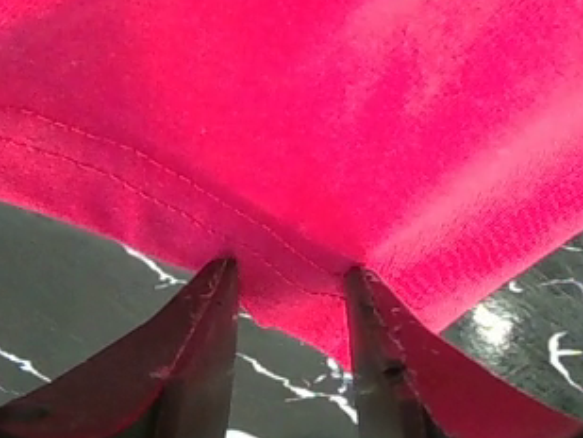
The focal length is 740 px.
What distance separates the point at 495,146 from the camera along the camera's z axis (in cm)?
12.5

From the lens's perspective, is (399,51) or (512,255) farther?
(512,255)

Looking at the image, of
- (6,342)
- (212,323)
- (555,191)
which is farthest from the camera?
(6,342)

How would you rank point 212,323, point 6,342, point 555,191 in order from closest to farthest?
point 212,323 → point 555,191 → point 6,342

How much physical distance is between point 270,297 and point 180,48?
0.185 ft

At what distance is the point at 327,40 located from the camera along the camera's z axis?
0.369 ft

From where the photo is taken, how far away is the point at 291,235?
137mm

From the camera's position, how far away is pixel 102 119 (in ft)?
0.397

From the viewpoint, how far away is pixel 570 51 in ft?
0.374

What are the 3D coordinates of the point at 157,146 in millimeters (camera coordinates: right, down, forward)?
(-23, -12, 125)

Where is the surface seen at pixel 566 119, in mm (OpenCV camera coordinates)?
(46, -17, 122)

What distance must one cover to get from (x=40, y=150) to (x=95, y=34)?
0.077ft

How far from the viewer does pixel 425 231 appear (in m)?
0.138

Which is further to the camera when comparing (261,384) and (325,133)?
(261,384)

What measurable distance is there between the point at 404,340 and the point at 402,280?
1.75 inches

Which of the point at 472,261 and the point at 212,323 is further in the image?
the point at 472,261

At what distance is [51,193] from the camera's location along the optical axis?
5.03 inches

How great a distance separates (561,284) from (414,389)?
84 millimetres

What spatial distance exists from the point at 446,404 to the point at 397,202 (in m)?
0.058

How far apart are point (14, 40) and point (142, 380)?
2.14 inches

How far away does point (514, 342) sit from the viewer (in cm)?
16.9

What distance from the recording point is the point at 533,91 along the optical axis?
0.388 feet

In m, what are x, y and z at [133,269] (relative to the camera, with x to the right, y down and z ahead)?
(-0.033, 0.010, 0.156)
